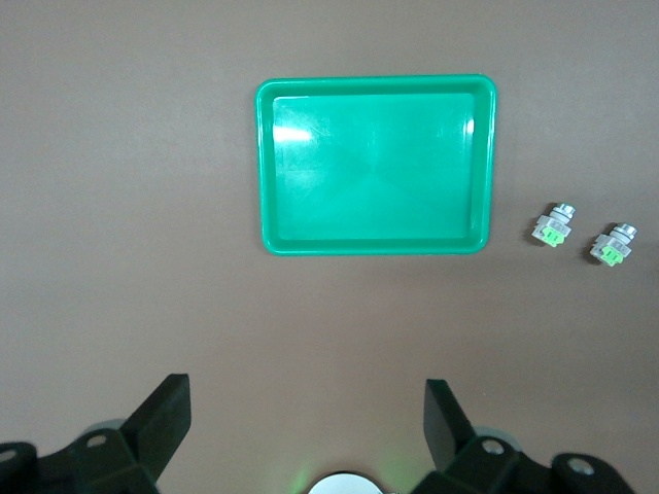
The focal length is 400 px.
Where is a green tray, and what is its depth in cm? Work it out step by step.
Pixel: (376, 164)
Endpoints: (260, 166), (493, 164)
Size in pixels = √((493 - 260)² + (166 - 164)²) = 233 px
True size ≈ 33.6 cm
Distance = focal length × true size / size in pixels = 400 × 33.6 / 233 = 57.7 cm
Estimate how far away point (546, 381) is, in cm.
66.8
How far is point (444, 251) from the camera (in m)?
0.600
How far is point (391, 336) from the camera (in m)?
0.656
